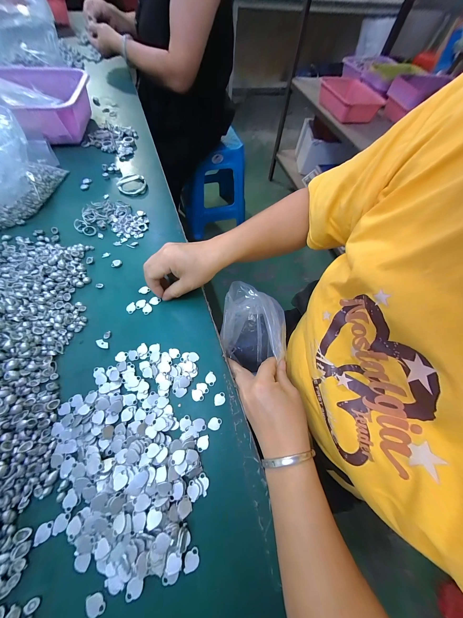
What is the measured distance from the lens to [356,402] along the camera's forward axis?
192 mm

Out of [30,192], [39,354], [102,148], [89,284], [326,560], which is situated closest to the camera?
[326,560]

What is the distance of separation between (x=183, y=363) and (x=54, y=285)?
0.778ft

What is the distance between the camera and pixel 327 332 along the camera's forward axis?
229mm

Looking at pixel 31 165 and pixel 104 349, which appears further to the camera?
pixel 31 165

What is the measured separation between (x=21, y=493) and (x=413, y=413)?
372mm

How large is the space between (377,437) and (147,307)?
1.011 ft

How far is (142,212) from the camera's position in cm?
40.3

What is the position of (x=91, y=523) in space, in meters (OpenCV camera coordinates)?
(-0.135, 0.206, 0.197)

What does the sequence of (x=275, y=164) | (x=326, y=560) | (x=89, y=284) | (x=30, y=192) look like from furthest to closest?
(x=275, y=164) → (x=30, y=192) → (x=89, y=284) → (x=326, y=560)

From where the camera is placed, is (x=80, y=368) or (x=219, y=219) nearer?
(x=80, y=368)

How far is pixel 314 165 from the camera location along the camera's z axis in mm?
1207

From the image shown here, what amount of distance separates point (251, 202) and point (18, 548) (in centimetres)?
173.3

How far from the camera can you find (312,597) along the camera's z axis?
0.155 metres

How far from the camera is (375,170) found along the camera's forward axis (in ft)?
0.644

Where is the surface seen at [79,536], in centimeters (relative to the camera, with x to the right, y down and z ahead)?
(-14.5, 21.7, 19.5)

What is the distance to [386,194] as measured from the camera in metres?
0.191

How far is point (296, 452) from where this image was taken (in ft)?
0.658

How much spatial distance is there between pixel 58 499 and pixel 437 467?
1.093 ft

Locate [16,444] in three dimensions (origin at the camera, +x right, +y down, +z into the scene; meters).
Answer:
(-0.229, 0.144, 0.217)

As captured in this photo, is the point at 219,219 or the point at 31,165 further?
the point at 219,219

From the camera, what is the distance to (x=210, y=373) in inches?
10.79

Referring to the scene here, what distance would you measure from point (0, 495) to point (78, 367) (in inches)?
5.05
